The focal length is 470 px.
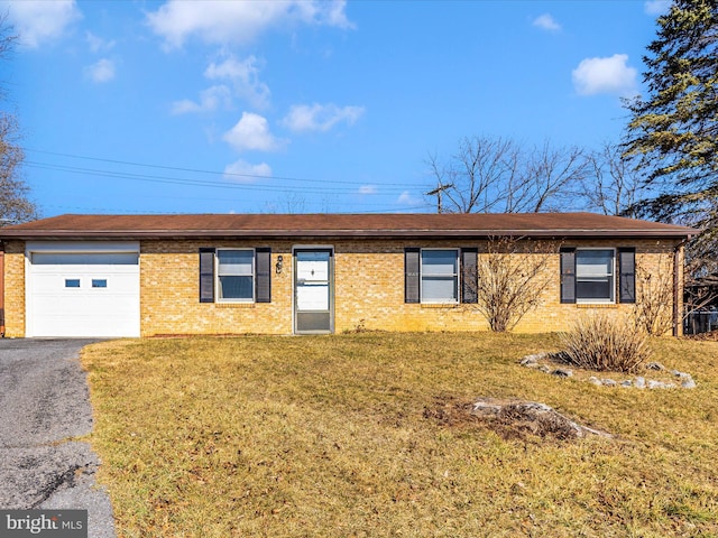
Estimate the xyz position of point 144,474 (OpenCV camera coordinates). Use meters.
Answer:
(-1.71, 1.64, 3.76)

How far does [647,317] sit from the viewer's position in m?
12.2

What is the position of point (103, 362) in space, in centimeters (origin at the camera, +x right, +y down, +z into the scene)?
(-420, 154, 776)

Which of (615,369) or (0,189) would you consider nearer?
(615,369)

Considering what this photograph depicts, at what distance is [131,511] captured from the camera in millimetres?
3234

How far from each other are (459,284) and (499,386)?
599 centimetres

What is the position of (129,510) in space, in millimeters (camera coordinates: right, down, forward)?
(-1577, 1662, 3244)

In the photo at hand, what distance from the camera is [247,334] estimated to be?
1197 centimetres

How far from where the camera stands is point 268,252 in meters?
12.0

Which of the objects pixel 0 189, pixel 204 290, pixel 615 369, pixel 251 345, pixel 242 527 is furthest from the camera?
pixel 0 189

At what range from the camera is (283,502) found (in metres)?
3.40

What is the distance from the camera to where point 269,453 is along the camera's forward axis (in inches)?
165

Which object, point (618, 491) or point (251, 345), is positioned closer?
point (618, 491)

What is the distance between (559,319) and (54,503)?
11606 millimetres

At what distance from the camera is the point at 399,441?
450 centimetres

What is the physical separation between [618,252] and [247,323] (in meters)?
9.74

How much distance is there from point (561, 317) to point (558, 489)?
9437 millimetres

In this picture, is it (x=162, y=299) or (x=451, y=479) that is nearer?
(x=451, y=479)

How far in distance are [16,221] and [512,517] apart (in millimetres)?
28425

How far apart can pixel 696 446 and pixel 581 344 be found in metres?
3.18

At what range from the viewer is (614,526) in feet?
10.3

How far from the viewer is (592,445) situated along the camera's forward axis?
447cm

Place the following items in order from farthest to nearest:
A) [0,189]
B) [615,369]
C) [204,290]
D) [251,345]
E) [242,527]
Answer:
[0,189]
[204,290]
[251,345]
[615,369]
[242,527]
